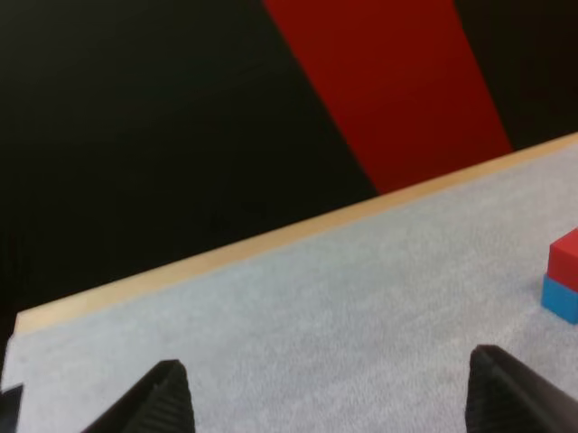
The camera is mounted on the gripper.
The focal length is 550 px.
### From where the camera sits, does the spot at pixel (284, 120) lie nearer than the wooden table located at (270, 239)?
No

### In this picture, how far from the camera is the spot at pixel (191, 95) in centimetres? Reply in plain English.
95.5 cm from the camera.

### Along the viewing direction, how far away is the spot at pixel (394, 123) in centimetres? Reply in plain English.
I'd estimate 108.7 cm.

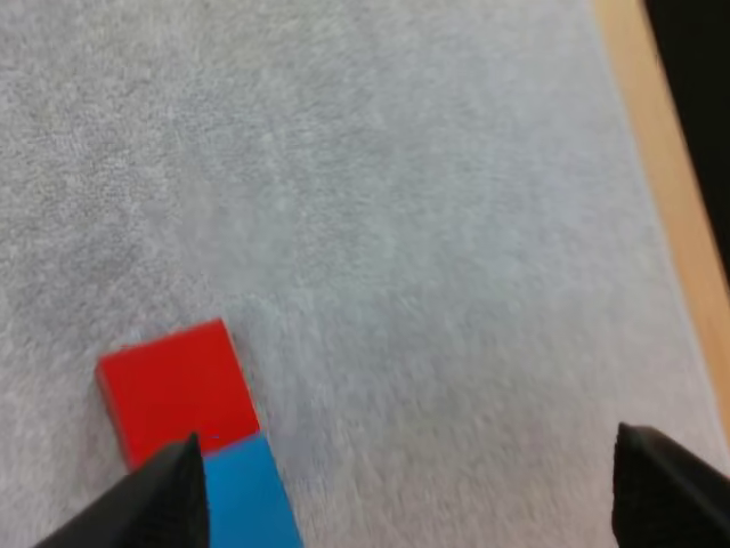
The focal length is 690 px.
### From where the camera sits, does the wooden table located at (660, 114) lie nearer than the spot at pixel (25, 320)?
No

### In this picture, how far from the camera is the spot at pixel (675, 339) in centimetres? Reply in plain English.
36.3 cm from the camera.

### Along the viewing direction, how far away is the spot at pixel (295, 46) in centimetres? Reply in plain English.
I'd estimate 30.8 cm.

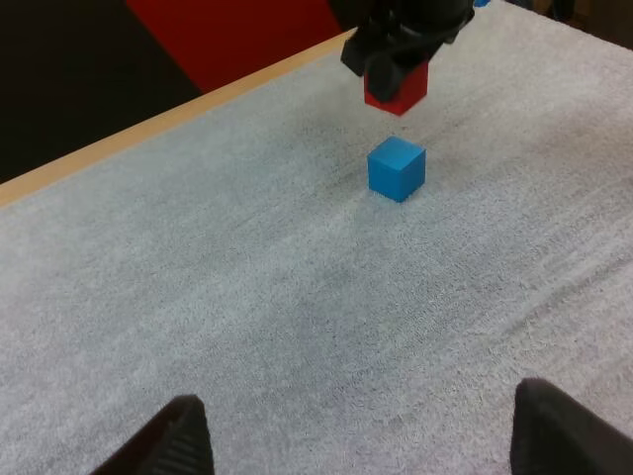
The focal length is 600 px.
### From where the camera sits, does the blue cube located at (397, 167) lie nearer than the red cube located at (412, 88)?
No

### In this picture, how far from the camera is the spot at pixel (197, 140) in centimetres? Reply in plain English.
68.7 cm from the camera.

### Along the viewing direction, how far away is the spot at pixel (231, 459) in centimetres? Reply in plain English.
I'd estimate 41.2 cm.

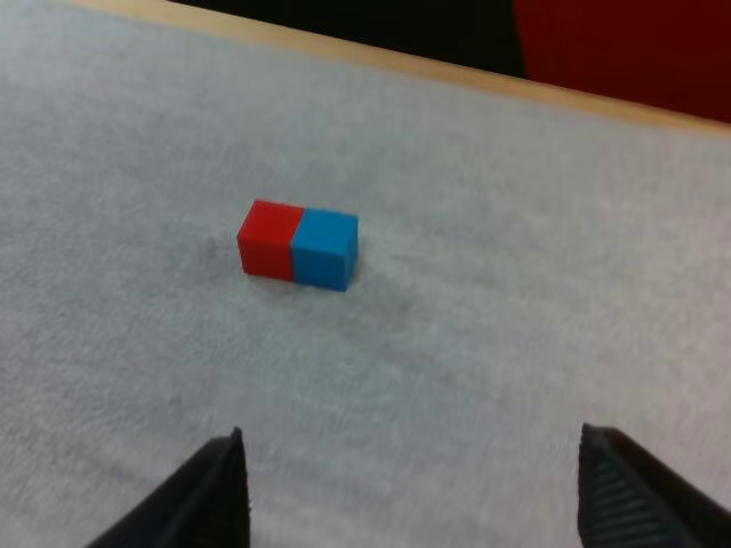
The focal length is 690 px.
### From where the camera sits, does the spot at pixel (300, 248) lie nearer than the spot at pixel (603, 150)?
Yes

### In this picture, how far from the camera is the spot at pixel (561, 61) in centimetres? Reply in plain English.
99.1 cm from the camera.

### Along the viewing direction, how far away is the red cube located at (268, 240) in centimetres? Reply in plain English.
I'd estimate 49.0 cm.

